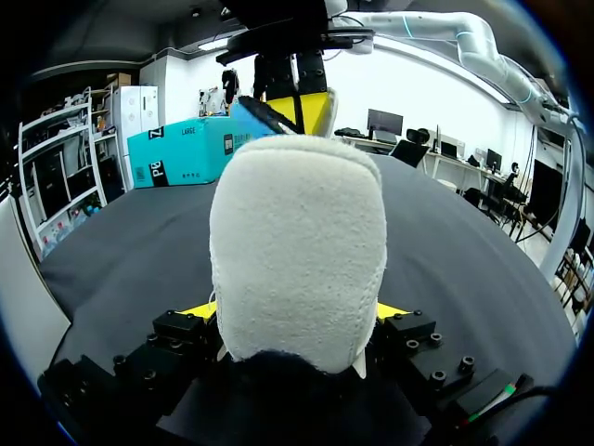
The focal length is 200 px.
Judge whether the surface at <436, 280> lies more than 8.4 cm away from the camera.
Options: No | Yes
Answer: Yes
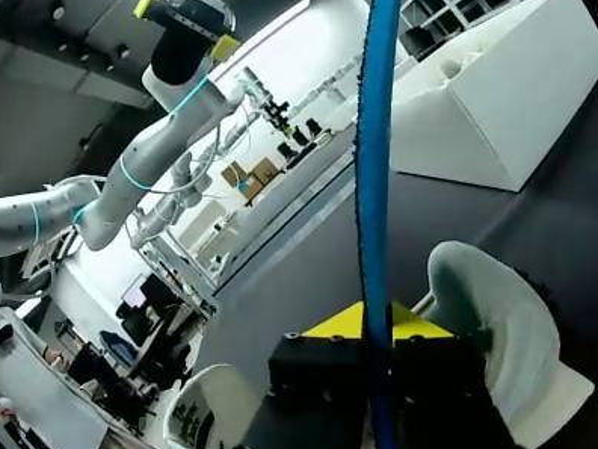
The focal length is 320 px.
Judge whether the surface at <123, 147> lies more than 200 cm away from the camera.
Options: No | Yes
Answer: Yes
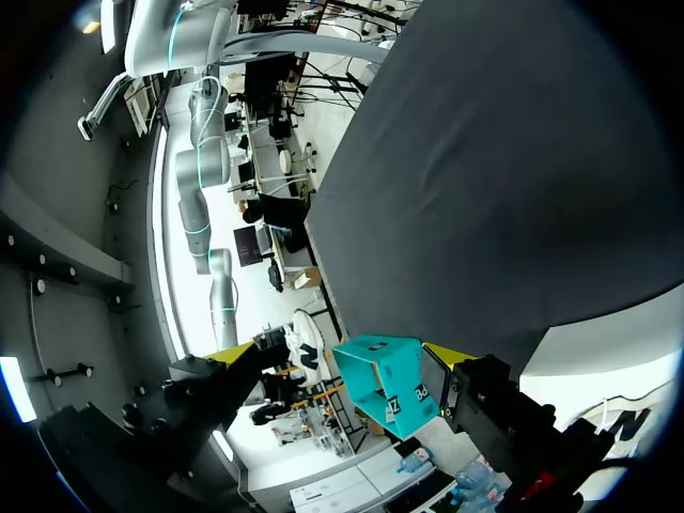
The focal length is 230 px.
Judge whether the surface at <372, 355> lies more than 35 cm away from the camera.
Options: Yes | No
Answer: Yes
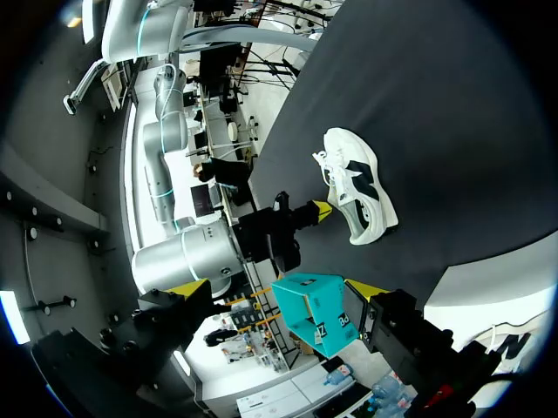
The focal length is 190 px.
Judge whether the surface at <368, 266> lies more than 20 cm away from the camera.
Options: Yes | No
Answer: Yes
